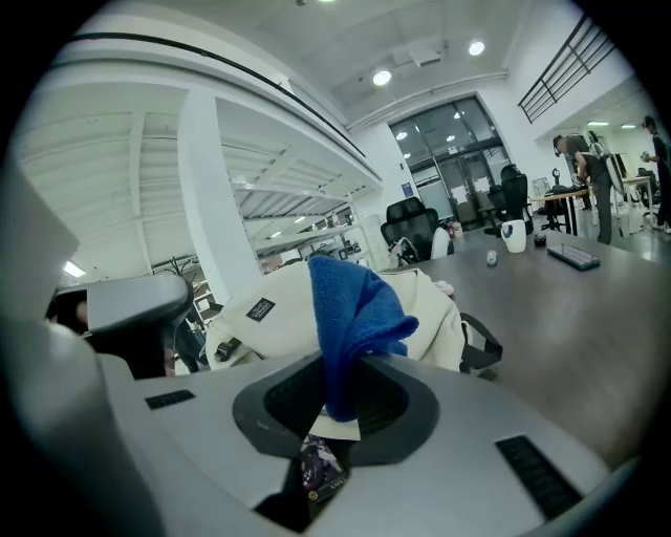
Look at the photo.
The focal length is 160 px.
Q: Looking at this photo, what's the depth of the point at (254, 304)? Measure in meters. Answer in a sentence.
A: It's roughly 0.25 m from the lens.
Q: depth of the point at (354, 130)
Measure in meters. Tell me briefly.
A: 4.55 m or so.
Q: How far is the point at (222, 213) to the point at (469, 170)? Measure in meters. Answer in a sentence.
A: I get 6.36 m.
Q: Guess how far the point at (242, 200) is from the lens. Measure in meters. Answer in a sentence.
A: Its depth is about 1.09 m.
Q: hey which is further back, the point at (444, 208) or the point at (262, 140)
Answer in a sentence.
A: The point at (444, 208) is further away.
Q: How much more distant from the viewpoint is the point at (469, 170) than the point at (222, 213)? Measure in meters. Tell me briefly.
A: 3.01 m farther.
